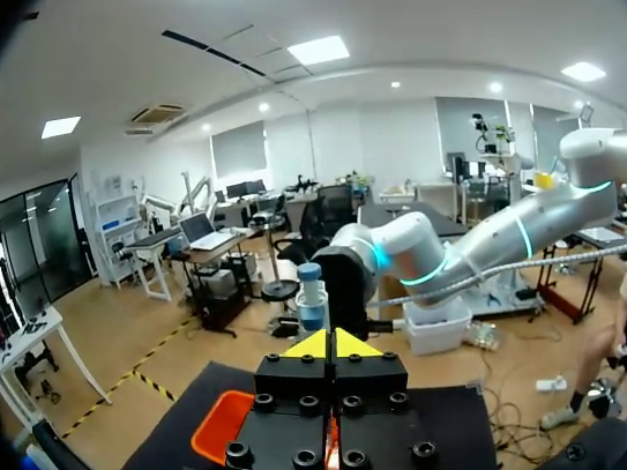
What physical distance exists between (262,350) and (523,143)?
5883 millimetres

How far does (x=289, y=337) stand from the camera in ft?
5.92

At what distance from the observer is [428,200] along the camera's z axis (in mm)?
4414

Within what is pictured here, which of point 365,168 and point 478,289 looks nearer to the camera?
point 478,289

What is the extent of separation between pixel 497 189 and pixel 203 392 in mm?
4834

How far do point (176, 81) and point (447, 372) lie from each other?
3838mm

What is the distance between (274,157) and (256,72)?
2686 mm

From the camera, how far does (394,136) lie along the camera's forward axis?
4355 millimetres

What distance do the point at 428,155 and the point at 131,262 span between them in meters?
5.87

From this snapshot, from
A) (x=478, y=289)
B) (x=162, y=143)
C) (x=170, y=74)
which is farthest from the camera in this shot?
(x=162, y=143)

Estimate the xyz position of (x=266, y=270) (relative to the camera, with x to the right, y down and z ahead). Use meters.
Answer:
(-0.621, 0.466, 3.148)

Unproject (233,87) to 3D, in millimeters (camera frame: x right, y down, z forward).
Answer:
(-1188, -2142, 2966)

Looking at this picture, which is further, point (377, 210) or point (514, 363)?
point (377, 210)

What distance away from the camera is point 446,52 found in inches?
82.37

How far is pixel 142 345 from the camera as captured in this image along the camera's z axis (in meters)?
1.74

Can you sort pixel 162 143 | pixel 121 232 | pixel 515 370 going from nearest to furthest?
1. pixel 515 370
2. pixel 121 232
3. pixel 162 143

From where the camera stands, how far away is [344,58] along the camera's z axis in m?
2.51

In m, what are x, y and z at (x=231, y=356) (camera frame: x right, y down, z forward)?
(-0.636, 0.915, 1.631)

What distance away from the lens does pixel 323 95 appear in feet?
12.66

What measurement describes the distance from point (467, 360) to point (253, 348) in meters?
1.54

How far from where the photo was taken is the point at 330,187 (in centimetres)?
310.4

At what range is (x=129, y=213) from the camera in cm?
373.7

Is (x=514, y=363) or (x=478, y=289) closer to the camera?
(x=514, y=363)
